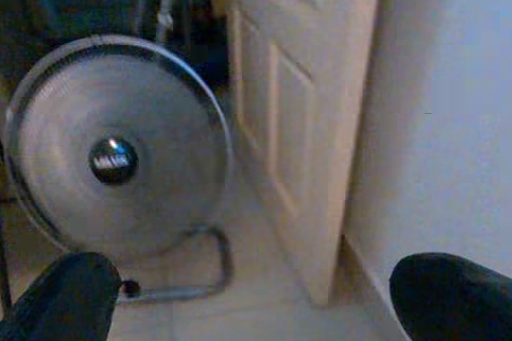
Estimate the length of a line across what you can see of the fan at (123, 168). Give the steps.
Real size ≈ 43.4 cm
Opposite edges: (8, 168), (231, 168)
Apparent size = 231 - 8 = 223 px
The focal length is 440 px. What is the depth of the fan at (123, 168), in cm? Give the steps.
Distance = focal length * real size / apparent size = 440 * 43.4 / 223 = 85.6 cm
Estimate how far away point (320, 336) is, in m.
0.873
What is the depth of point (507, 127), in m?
0.480
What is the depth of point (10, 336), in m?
0.066
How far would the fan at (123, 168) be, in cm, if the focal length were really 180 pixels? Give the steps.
Distance = focal length * real size / apparent size = 180 * 43.4 / 223 = 35.0 cm
